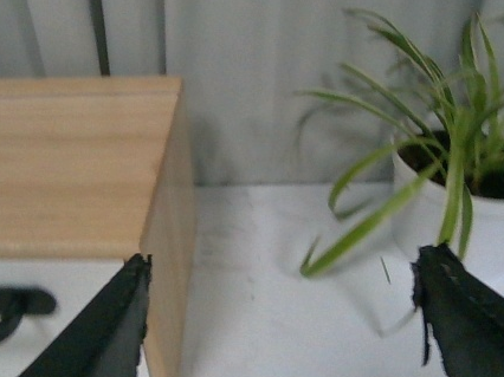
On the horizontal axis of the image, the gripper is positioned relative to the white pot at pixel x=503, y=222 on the left.
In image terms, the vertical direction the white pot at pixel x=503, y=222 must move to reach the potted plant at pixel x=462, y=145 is up.
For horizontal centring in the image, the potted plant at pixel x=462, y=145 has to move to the left.
